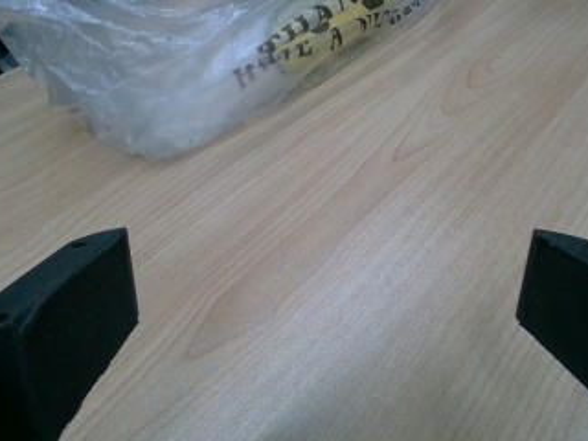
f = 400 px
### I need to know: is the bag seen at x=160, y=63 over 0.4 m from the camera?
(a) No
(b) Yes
(a) No

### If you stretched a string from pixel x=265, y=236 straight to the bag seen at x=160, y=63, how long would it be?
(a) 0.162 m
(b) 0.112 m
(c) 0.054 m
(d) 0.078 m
(b) 0.112 m

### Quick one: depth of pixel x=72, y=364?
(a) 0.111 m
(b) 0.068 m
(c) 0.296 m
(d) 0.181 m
(b) 0.068 m

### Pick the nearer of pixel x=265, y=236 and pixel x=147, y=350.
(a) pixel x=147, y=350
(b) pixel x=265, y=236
(a) pixel x=147, y=350

